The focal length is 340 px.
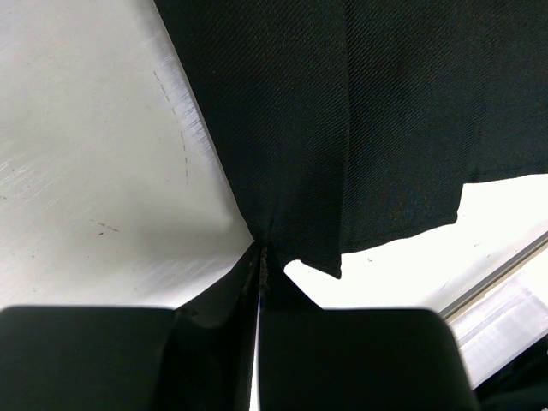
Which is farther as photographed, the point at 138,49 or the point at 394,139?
the point at 394,139

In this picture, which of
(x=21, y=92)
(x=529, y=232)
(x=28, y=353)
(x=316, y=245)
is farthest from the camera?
(x=529, y=232)

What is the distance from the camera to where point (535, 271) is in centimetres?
36.8

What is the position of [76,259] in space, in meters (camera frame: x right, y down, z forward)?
(-0.068, 0.018, 0.114)

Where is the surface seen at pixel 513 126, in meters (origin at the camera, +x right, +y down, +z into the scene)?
(0.119, -0.041, 0.166)

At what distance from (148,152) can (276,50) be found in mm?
49

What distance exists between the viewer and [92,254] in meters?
0.116

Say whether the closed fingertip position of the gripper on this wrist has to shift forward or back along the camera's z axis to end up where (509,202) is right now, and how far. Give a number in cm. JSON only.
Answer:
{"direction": "forward", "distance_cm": 9.7}

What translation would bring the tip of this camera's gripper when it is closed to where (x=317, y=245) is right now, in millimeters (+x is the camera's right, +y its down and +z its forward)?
(26, 0, 7)

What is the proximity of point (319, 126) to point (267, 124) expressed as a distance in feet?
0.068

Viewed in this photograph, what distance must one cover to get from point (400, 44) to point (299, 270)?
11.2 cm

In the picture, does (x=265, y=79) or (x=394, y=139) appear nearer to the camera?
(x=265, y=79)

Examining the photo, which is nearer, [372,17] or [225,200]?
[372,17]

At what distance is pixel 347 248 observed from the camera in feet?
0.563

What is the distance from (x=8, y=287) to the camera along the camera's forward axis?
0.109m

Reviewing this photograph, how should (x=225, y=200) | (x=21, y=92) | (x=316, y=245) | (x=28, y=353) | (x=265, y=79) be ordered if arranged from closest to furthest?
(x=28, y=353)
(x=21, y=92)
(x=265, y=79)
(x=225, y=200)
(x=316, y=245)

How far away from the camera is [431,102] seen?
0.133 m

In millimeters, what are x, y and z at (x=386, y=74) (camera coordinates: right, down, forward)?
(40, -48, 118)

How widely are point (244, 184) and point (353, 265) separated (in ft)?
0.337

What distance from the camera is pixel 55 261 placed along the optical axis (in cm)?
11.1

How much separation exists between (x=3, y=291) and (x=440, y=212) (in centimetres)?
19.8

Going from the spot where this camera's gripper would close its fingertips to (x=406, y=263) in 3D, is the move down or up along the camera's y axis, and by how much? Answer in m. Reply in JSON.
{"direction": "down", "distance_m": 0.021}

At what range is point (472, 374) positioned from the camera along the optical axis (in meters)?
0.626

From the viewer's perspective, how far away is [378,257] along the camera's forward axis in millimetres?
207

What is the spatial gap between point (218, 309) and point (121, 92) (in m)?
0.063

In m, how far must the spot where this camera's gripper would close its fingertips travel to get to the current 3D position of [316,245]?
0.026

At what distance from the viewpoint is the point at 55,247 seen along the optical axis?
0.108 metres
